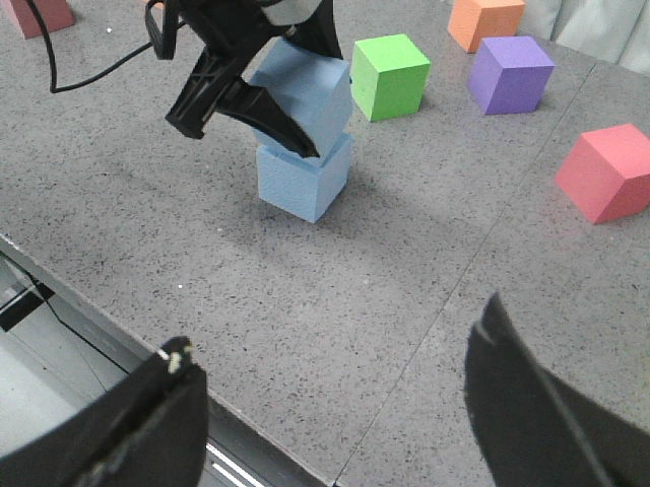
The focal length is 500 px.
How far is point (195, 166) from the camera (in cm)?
47.9
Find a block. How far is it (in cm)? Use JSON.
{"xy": [603, 175], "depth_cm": 44.5}
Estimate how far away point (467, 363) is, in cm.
11.4
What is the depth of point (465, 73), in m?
0.617
